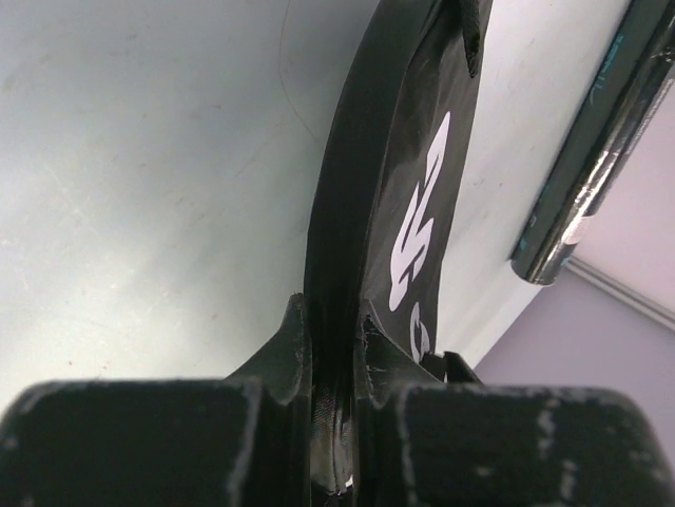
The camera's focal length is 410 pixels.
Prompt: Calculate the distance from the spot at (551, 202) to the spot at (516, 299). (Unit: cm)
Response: 33.0cm

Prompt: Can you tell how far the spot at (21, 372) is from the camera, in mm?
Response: 178mm

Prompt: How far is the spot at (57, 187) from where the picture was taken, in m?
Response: 0.146m

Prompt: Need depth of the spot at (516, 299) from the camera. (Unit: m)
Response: 0.796m

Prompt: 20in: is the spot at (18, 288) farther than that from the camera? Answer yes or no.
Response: no

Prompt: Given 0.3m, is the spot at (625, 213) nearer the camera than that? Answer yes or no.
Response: no

